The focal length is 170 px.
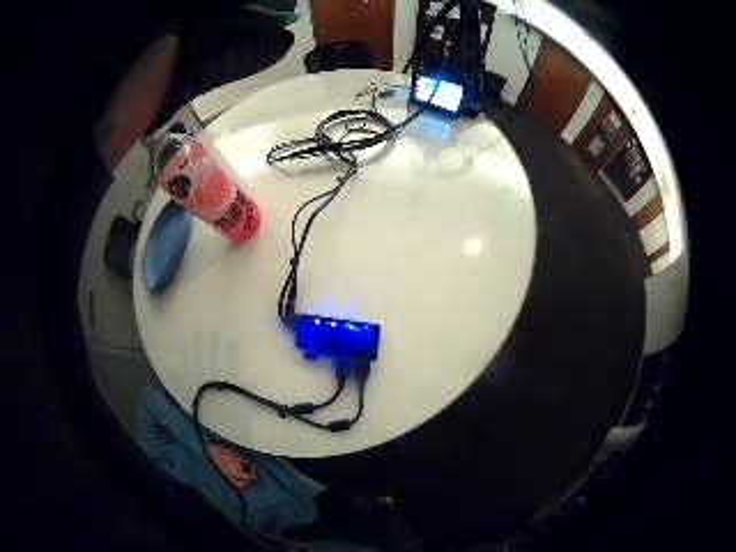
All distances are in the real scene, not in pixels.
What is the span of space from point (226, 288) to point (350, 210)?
0.219 metres

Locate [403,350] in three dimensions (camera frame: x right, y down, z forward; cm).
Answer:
(3.2, 9.2, 17.5)

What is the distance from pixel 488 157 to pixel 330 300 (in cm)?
38.6

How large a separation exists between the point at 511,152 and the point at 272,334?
563 millimetres

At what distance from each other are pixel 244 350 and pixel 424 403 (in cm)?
23.0

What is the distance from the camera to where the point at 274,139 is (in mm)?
312

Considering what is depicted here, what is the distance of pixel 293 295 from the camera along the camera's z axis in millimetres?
187

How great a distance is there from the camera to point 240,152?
1.022 feet

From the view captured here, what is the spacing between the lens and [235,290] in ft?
0.673

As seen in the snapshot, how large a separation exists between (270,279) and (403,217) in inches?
7.73

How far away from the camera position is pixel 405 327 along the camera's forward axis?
7.19 inches

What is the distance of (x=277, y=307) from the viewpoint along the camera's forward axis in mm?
197

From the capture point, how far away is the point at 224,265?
21.8 centimetres

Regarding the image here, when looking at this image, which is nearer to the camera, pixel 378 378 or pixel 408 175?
pixel 378 378

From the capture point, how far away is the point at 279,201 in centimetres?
24.8

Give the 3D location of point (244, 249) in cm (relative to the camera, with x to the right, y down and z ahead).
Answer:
(-19.5, -2.5, 22.4)

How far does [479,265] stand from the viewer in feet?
0.657

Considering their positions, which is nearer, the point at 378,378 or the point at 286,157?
the point at 378,378

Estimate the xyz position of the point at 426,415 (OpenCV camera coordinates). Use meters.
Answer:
(0.059, 0.166, 0.149)

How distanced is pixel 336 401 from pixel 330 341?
0.076 m

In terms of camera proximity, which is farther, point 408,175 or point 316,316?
point 408,175
